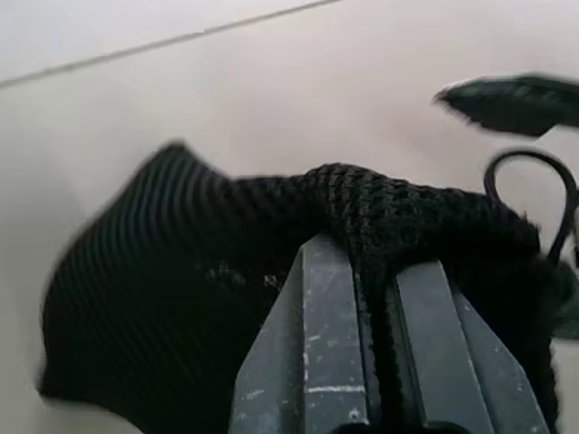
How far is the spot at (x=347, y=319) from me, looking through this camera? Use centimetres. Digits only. 6.9
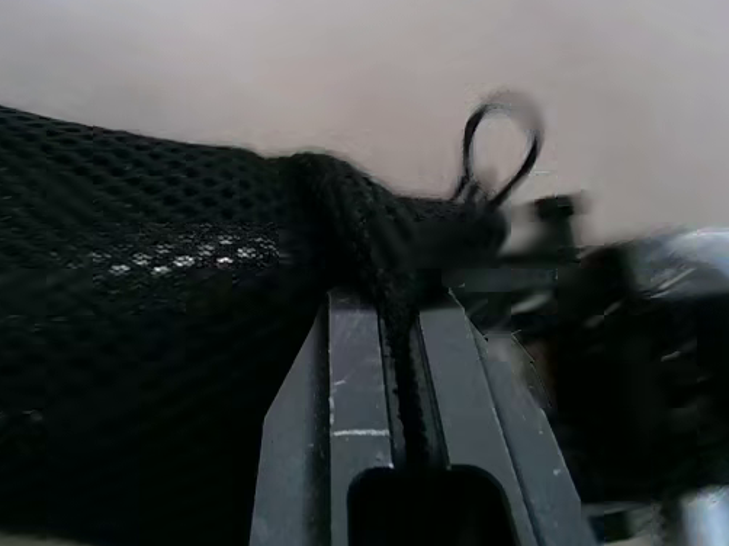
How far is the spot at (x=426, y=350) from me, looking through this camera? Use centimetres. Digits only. 6.9
